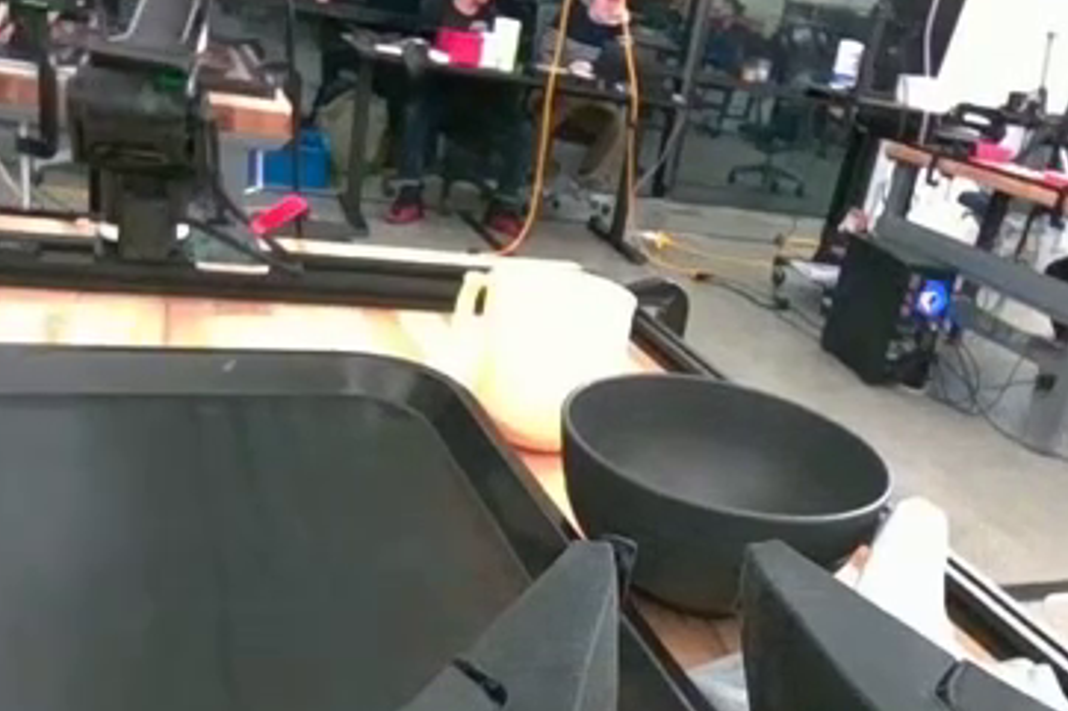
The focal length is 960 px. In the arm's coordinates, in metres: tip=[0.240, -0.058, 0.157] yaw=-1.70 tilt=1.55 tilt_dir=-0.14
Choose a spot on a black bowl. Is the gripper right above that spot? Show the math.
Black bowl: at (724, 479)
Spot straight below the gripper: below the picture
Offset right in the picture: about 0.074 m
Offset up in the picture: about 0.357 m
Picture right, in the arm's axes = (cos(yaw), sin(yaw)) = (cos(-1.70), sin(-1.70)) = (-0.129, -0.992)
Picture up, in the arm's axes = (-sin(yaw), cos(yaw)) = (0.992, -0.129)
Move = offset right * picture right + offset up * picture up = 0.074 * (-0.129, -0.992) + 0.357 * (0.992, -0.129) = (0.345, -0.119) m
Target = tip + move = (0.240, -0.058) + (0.345, -0.119) = (0.585, -0.177) m
Length of the move = sqrt(0.345^2 + (-0.119)^2) = 0.365 m
Lined up (within 0.02 m)? 0.365 >= 0.02, so no
